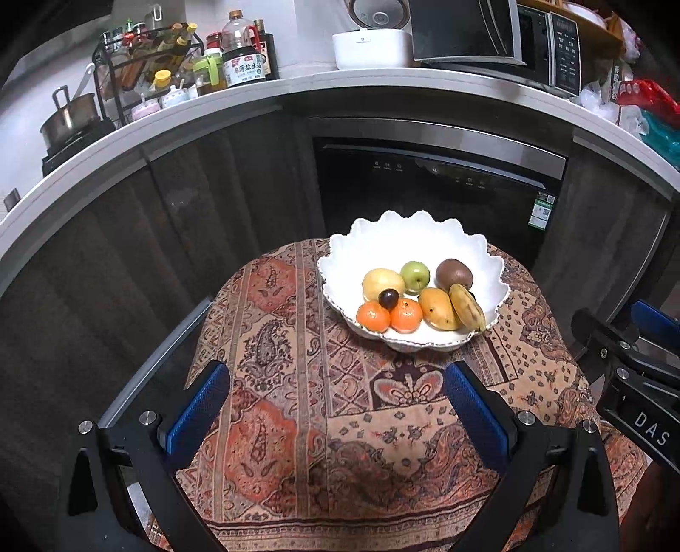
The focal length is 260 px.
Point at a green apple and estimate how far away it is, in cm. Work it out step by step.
Pixel: (415, 275)
Edge pixels: (403, 281), (430, 272)
Apparent size = sqrt((430 - 403)^2 + (281 - 272)^2) = 28 px
Physical size ≈ 4.4 cm
Depth = focal length * physical size / apparent size = 260 * 4.4 / 28 = 40.9 cm
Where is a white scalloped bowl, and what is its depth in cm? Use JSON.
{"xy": [425, 242], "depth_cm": 45.4}
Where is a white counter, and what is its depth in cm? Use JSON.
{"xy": [212, 100], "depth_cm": 34.2}
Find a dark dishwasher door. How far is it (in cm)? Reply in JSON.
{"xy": [434, 191], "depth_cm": 53.6}
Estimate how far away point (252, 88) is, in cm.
39.8
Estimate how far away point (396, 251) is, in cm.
46.1
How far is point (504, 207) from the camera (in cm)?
46.4
